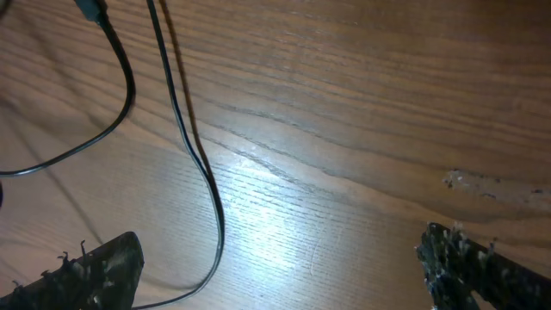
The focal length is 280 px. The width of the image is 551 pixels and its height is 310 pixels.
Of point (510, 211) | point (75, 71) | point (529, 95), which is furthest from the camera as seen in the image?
point (75, 71)

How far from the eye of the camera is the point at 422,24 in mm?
176

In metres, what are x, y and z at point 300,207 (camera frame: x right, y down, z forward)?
(0.024, 0.046, 0.239)

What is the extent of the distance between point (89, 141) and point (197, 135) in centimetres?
11.5

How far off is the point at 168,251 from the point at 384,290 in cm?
21.5

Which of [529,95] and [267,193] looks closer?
[529,95]

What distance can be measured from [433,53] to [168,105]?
0.665 feet

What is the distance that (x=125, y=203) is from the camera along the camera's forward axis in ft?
0.936

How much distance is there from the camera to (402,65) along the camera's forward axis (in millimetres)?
186

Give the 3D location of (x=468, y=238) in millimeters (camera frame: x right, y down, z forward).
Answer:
(152, 66, 214)

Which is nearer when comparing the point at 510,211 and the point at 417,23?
the point at 417,23

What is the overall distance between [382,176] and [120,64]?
0.232 metres

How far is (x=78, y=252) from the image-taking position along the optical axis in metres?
0.329

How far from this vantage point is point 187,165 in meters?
0.252

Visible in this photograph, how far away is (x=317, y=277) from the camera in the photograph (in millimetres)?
260

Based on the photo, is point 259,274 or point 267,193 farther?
point 259,274

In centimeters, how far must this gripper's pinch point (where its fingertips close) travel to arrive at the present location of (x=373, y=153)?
14.2

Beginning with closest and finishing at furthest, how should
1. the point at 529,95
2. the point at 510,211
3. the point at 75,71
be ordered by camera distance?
1. the point at 529,95
2. the point at 510,211
3. the point at 75,71

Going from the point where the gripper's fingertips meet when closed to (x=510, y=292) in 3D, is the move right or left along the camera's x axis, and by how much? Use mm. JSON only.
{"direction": "right", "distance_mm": 51}

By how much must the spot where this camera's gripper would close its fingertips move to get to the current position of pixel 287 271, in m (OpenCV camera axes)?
(0.014, 0.078, 0.171)

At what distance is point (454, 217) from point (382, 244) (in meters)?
0.058

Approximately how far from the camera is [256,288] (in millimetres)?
281

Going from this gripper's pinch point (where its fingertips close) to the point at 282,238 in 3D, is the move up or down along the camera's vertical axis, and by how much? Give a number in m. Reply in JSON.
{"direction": "down", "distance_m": 0.042}

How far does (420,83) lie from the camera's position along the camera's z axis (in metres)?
0.187

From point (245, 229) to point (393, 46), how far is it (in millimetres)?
192

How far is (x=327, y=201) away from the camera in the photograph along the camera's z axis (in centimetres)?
23.1

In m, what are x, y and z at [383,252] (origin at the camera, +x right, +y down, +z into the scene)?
(0.094, 0.084, 0.235)
